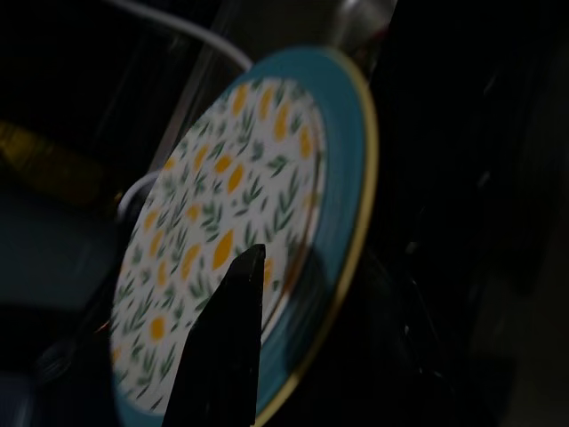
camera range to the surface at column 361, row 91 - 5.2 inches
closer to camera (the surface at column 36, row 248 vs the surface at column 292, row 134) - The surface at column 292, row 134
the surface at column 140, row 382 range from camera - 7.7 inches
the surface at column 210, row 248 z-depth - 7.7 inches
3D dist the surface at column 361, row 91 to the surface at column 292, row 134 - 1.7 inches
